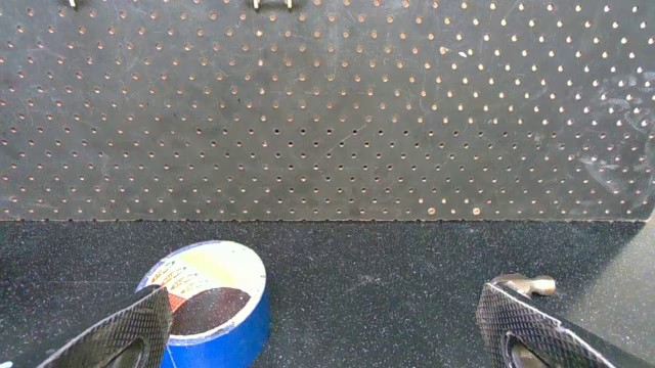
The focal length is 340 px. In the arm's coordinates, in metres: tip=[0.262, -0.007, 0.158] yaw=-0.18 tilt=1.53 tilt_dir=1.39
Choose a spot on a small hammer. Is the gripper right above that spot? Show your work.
Small hammer: pixel (524, 283)
Going straight down, the gripper lands: below the picture
Gap right in the picture ~ 0.164 m
Gap up in the picture ~ 0.127 m
Picture right, in the arm's axes = (cos(yaw), sin(yaw)) = (cos(-0.18), sin(-0.18)) = (0.984, -0.179)
Picture up, in the arm's axes = (-sin(yaw), cos(yaw)) = (0.179, 0.984)
Move = gap right * picture right + gap up * picture up = 0.164 * (0.984, -0.179) + 0.127 * (0.179, 0.984) = (0.184, 0.096) m
Target = tip + move = (0.262, -0.007) + (0.184, 0.096) = (0.446, 0.089) m
Distance to move = sqrt(0.184**2 + 0.096**2) = 0.208 m
Lined up (within 0.02 m)? 0.208 >= 0.02, so no
